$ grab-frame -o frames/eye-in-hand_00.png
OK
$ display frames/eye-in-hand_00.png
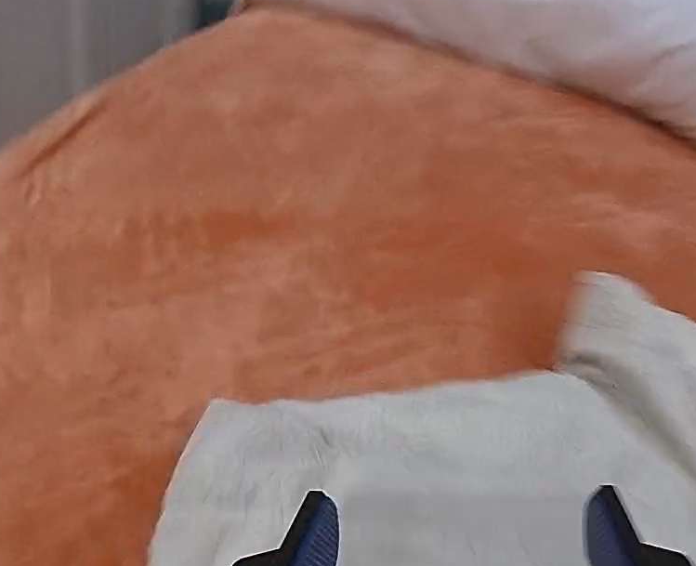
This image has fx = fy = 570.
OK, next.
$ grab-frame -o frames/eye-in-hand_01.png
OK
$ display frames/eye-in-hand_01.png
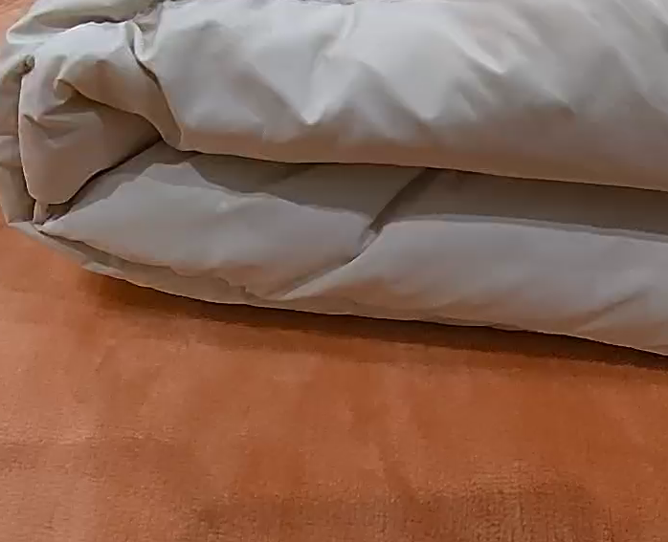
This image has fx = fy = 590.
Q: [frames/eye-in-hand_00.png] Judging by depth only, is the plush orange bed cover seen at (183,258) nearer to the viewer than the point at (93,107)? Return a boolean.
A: true
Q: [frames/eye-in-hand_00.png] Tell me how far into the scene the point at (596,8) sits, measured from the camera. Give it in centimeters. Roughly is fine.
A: approximately 64 cm
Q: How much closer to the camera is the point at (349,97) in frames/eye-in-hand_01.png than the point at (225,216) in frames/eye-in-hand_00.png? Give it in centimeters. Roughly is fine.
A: 30 cm
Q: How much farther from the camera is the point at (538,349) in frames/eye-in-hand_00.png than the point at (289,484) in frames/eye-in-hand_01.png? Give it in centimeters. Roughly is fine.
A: 22 cm
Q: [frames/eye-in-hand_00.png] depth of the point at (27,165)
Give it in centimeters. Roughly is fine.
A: approximately 43 cm
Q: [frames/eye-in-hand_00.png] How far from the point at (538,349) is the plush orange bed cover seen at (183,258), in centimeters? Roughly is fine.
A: approximately 23 cm
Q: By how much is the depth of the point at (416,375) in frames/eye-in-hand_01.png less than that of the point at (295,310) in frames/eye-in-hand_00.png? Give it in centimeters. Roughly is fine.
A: 20 cm
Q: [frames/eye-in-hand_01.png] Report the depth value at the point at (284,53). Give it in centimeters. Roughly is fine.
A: approximately 10 cm
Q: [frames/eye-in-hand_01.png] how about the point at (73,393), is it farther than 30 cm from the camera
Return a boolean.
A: false
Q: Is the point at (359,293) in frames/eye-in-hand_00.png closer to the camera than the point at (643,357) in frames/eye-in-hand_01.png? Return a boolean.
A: false
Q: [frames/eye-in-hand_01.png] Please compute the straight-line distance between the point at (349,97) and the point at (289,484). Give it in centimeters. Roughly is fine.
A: approximately 8 cm
